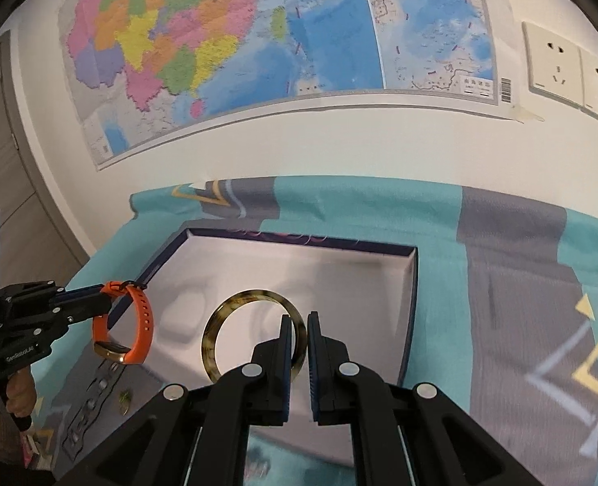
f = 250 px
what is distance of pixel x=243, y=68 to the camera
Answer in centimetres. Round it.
27 cm, roughly.

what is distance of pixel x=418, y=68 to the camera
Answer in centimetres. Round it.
20 cm, roughly.

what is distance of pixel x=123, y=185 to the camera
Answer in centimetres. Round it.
56 cm, roughly.

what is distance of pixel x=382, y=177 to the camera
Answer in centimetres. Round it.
30 cm, roughly.

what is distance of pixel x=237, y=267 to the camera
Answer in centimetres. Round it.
29 cm, roughly.

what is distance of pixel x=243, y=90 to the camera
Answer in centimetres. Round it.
29 cm, roughly.

